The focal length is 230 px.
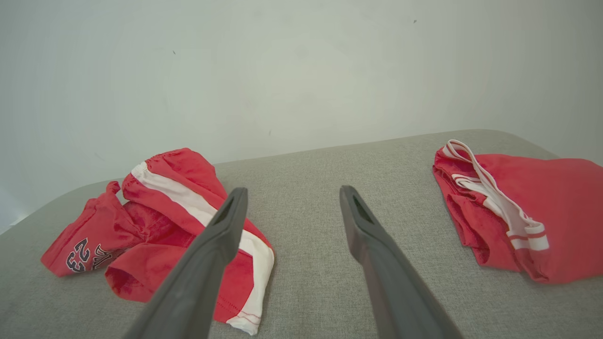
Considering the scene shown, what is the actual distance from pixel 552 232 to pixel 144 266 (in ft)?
1.13

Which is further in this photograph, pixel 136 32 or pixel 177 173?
pixel 136 32

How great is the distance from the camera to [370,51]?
530 millimetres

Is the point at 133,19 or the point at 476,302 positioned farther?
the point at 133,19

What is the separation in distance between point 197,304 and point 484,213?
26.2 centimetres

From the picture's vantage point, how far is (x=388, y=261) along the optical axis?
0.233 ft

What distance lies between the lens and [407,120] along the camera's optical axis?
60.3 cm

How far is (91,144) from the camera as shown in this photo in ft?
2.31

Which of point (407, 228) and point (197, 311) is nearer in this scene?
point (197, 311)

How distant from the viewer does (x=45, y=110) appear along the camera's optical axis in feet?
2.15

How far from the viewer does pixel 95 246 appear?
250mm

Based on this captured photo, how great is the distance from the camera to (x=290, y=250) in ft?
0.80

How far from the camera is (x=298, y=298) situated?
20.1cm

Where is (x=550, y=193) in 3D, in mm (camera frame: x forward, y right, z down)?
(210, 240, 6)

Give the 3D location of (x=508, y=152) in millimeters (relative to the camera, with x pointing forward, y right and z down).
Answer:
(355, 328, -55)

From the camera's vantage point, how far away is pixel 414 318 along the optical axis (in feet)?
0.18

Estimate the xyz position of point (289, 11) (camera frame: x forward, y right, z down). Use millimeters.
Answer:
(503, -26, -391)

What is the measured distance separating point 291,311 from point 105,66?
772 millimetres

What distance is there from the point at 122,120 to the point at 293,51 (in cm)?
53.1

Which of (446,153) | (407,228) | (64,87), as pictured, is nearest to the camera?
(407,228)

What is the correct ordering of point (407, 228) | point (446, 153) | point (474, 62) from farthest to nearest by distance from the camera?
point (474, 62)
point (446, 153)
point (407, 228)

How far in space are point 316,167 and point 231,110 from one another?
0.37m

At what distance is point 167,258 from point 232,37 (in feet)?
1.74
